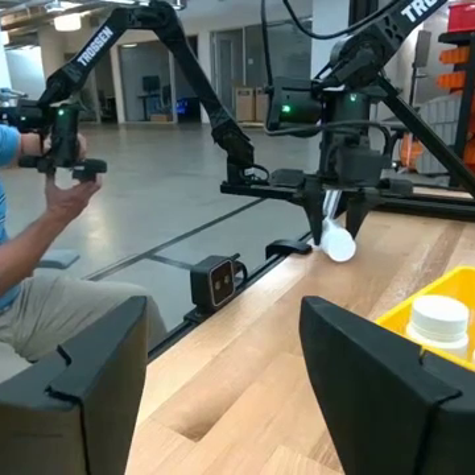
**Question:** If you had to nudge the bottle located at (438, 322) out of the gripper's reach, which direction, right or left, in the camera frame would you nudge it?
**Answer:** right

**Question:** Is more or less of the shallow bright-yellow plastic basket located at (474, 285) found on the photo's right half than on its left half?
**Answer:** more

